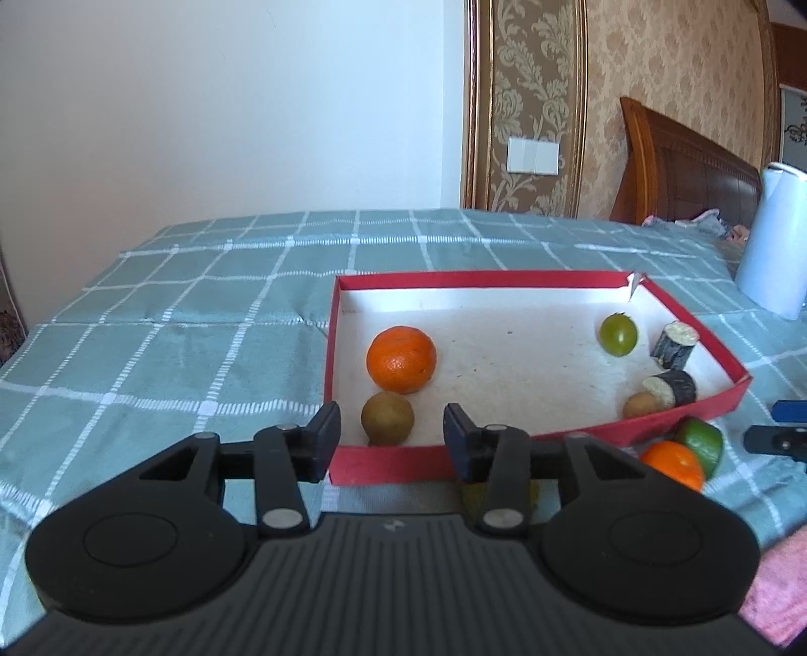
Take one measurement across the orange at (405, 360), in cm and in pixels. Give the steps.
Real size ≈ 4.2 cm
Opposite edges: (368, 350), (434, 368)
Size in pixels = √((434 - 368)² + (368 - 350)²) = 68 px
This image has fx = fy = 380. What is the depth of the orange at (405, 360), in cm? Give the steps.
Depth = focal length × real size / size in pixels = 380 × 4.2 / 68 = 23.5 cm
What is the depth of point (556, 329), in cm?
30.6
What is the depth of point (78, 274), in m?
0.69
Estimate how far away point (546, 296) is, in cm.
34.0
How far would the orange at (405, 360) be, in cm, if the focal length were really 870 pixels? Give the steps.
Depth = focal length × real size / size in pixels = 870 × 4.2 / 68 = 53.7 cm
